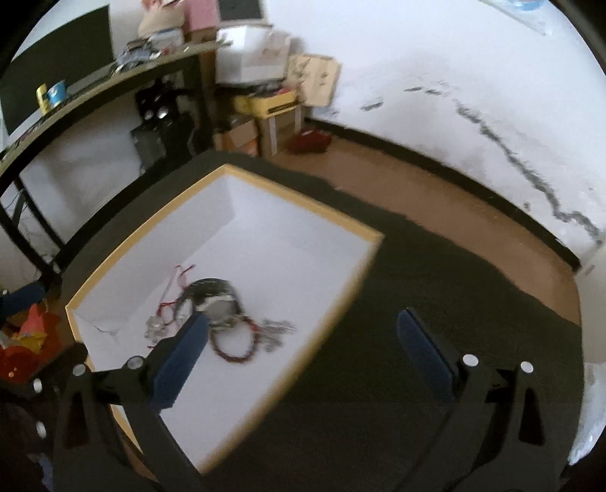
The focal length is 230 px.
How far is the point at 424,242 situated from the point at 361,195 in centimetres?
82.3

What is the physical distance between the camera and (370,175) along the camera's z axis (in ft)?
4.166

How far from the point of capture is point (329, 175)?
1.246 meters

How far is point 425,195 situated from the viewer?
3.872ft

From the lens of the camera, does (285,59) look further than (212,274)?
Yes

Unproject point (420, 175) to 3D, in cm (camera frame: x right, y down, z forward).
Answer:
(73.8, -46.2, 129.8)

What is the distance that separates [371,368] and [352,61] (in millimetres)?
1561

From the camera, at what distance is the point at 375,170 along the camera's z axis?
4.279ft

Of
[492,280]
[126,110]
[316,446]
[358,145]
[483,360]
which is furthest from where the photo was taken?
[358,145]

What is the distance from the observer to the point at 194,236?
33.2 cm

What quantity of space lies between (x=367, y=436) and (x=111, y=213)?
152.8 centimetres

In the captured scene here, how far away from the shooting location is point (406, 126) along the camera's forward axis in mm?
1212

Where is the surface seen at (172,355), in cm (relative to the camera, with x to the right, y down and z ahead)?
(-4.9, 4.0, 7.0)

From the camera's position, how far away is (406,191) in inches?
46.96

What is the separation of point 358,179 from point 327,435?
4.033ft

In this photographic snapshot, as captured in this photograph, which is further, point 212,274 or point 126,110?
point 126,110

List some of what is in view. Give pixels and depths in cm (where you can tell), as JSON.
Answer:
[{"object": "dark red beaded bracelet", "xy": [235, 348]}, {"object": "dark table mat", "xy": [436, 303], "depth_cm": 29.9}, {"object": "black watch", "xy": [212, 290], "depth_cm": 24.5}, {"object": "thin red cord necklace", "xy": [176, 288]}, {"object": "black-framed desk", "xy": [116, 79]}]

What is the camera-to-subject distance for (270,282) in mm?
318
